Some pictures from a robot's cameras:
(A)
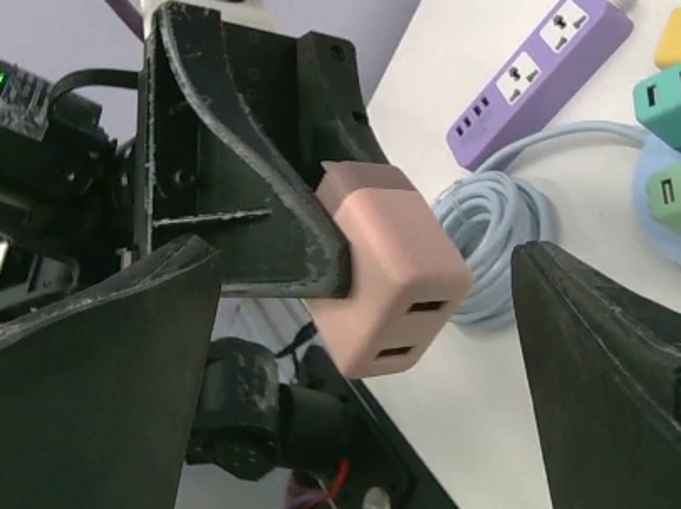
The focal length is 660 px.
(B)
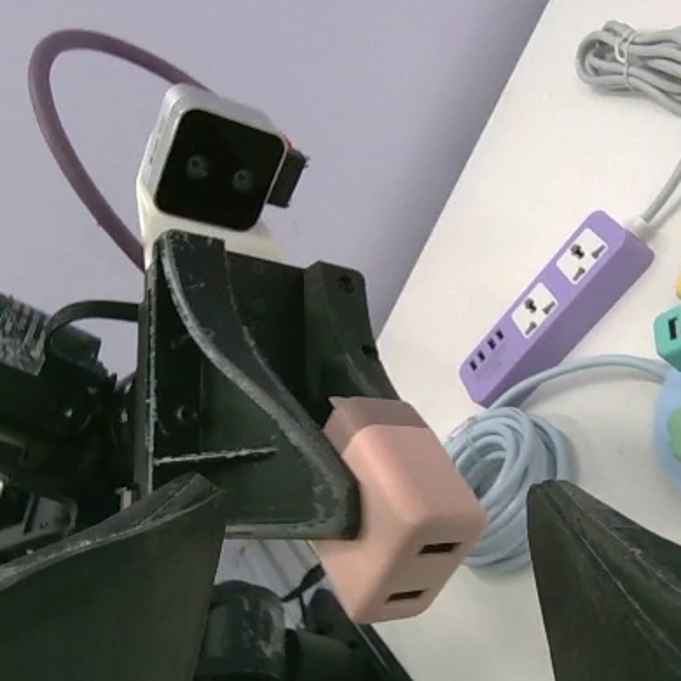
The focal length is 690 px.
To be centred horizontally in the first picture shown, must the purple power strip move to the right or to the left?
Left
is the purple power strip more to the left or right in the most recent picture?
Right
